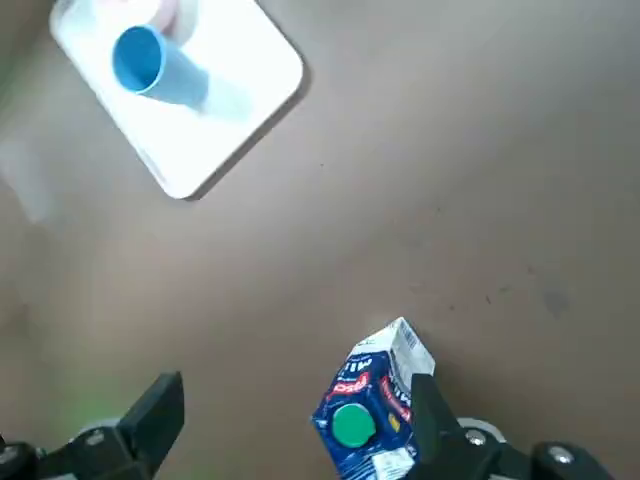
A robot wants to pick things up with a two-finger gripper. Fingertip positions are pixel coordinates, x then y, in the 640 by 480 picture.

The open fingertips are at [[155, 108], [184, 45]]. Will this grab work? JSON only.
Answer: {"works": true}

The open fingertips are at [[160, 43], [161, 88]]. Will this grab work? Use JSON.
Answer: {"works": false, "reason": "too_narrow"}

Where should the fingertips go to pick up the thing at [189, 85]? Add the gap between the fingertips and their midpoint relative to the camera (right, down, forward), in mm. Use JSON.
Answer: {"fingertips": [[143, 102], [168, 30]], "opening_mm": 90, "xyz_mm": [-202, -212, 468]}

